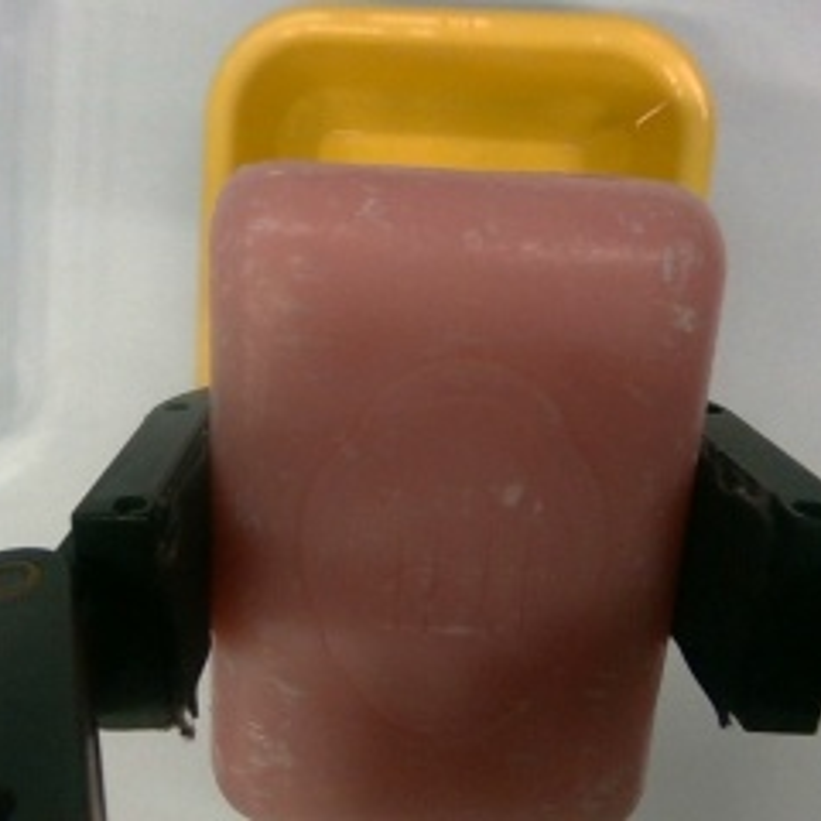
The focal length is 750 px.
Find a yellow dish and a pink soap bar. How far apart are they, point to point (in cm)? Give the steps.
Yellow dish: pixel (484, 90), depth ≈ 14.4 cm
Pink soap bar: pixel (466, 316), depth ≈ 7.3 cm
Difference in the image plane ≈ 5.5 cm
Depth difference = 14.4 − 7.3 = 7.1 cm
Total distance = √(difference in the image plane² + depth difference²) = √(5.5² + 7.1²) = 9.0 cm
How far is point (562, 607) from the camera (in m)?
0.080
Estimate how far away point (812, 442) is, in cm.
17.2
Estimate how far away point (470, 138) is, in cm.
15.7
